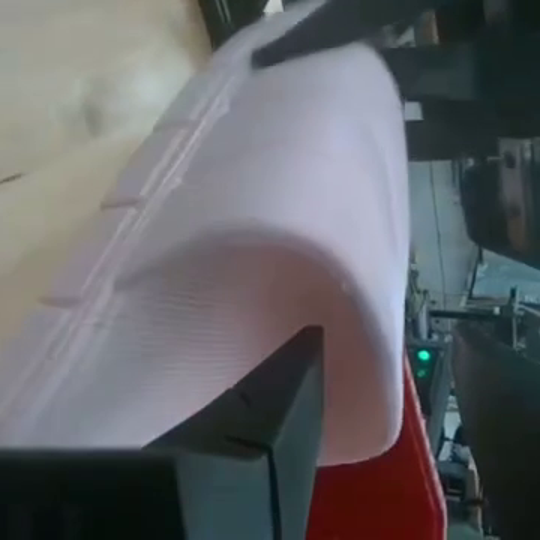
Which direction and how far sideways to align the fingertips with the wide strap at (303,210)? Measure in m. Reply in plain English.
Roughly 0.016 meters to the left.
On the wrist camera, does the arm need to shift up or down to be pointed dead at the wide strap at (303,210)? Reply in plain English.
Direction: up.
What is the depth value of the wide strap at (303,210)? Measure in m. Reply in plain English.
Roughly 0.088 meters.
